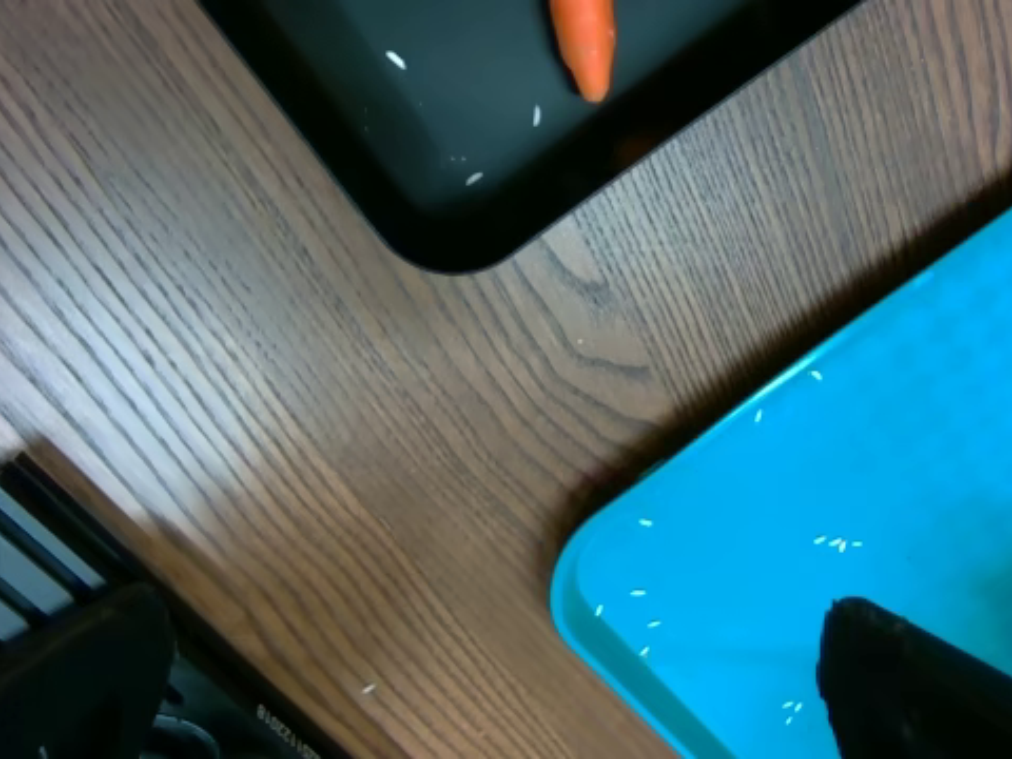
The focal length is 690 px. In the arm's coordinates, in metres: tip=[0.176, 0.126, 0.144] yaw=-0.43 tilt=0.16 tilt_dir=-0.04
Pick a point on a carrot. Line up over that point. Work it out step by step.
Carrot: pixel (591, 43)
Spot straight below the gripper: (429, 307)
Gap right in the image ≈ 0.046 m
Gap up in the image ≈ 0.082 m
Image right, in the arm's axes = (cos(yaw), sin(yaw)) = (cos(-0.43), sin(-0.43)) = (0.909, -0.417)
Image up, in the arm's axes = (-sin(yaw), cos(yaw)) = (0.417, 0.909)
Move = gap right * image right + gap up * image up = 0.046 * (0.909, -0.417) + 0.082 * (0.417, 0.909) = (0.076, 0.055) m
New position = tip + move = (0.176, 0.126) + (0.076, 0.055) = (0.252, 0.181) m
Length of the move = sqrt(0.076^2 + 0.055^2) = 0.094 m
Already lined up (within 0.02 m)? 0.094 >= 0.02, so no
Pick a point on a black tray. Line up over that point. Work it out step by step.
Black tray: pixel (407, 127)
Spot straight below the gripper: (429, 307)
Gap right in the image ≈ -0.005 m
Gap up in the image ≈ 0.058 m
Image right, in the arm's axes = (cos(yaw), sin(yaw)) = (cos(-0.43), sin(-0.43)) = (0.909, -0.417)
Image up, in the arm's axes = (-sin(yaw), cos(yaw)) = (0.417, 0.909)
Move = gap right * image right + gap up * image up = -0.005 * (0.909, -0.417) + 0.058 * (0.417, 0.909) = (0.020, 0.055) m
New position = tip + move = (0.176, 0.126) + (0.020, 0.055) = (0.196, 0.181) m
Length of the move = sqrt(0.020^2 + 0.055^2) = 0.059 m
Already lined up (within 0.02 m)? 0.059 >= 0.02, so no
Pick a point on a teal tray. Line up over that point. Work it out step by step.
Teal tray: pixel (956, 441)
Spot straight below the gripper: (429, 307)
Gap right in the image ≈ 0.221 m
Gap up in the image ≈ -0.064 m
Image right, in the arm's axes = (cos(yaw), sin(yaw)) = (cos(-0.43), sin(-0.43)) = (0.909, -0.417)
Image up, in the arm's axes = (-sin(yaw), cos(yaw)) = (0.417, 0.909)
Move = gap right * image right + gap up * image up = 0.221 * (0.909, -0.417) + (-0.064) * (0.417, 0.909) = (0.174, -0.150) m
New position = tip + move = (0.176, 0.126) + (0.174, -0.150) = (0.350, -0.024) m
Length of the move = sqrt(0.174^2 + (-0.150)^2) = 0.230 m
Already lined up (within 0.02 m)? 0.230 >= 0.02, so no
